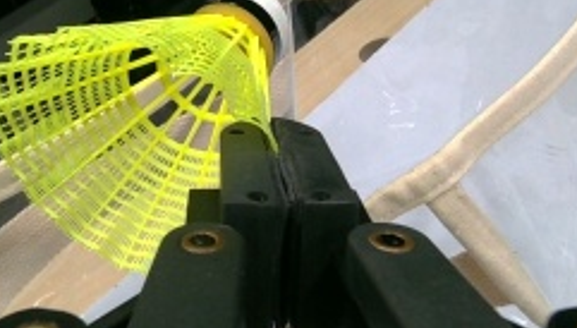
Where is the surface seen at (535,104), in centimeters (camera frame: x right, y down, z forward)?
(7.1, -1.7, 15.9)

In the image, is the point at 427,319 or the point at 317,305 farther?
the point at 317,305

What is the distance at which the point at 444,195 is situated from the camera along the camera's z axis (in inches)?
5.98

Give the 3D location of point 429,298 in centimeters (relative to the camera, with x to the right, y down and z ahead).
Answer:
(1.7, 1.6, 6.6)

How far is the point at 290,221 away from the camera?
87 millimetres

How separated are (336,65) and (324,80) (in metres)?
0.03

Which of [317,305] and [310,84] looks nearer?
[317,305]

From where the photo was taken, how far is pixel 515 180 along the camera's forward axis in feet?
1.23

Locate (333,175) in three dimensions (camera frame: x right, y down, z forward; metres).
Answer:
(0.008, 0.002, 0.094)

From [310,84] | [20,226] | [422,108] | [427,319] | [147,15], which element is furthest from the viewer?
[147,15]

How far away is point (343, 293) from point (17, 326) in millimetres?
48

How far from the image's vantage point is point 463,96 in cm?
44.1

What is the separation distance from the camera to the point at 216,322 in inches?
2.35

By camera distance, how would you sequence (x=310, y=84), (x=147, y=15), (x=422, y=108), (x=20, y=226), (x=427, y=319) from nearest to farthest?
(x=427, y=319), (x=20, y=226), (x=422, y=108), (x=310, y=84), (x=147, y=15)

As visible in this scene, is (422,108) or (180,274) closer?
(180,274)

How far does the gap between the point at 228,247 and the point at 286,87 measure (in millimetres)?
173

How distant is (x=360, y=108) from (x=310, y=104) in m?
0.07

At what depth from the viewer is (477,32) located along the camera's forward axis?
1.631 ft

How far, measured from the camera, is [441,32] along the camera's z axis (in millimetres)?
507

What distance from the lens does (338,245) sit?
0.280 ft

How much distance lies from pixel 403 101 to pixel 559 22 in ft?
0.53

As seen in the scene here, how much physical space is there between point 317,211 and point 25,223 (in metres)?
0.16

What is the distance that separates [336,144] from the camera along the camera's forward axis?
16.91 inches
